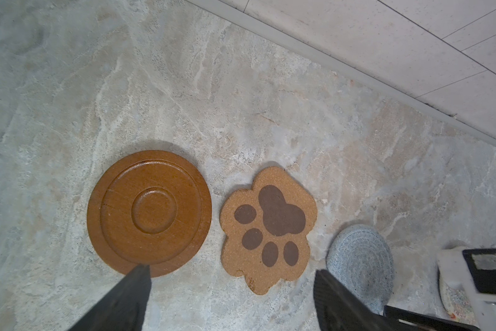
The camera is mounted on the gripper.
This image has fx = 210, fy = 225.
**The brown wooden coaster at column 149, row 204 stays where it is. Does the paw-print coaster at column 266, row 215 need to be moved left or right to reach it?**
left

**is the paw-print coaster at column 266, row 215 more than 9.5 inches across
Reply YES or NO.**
NO

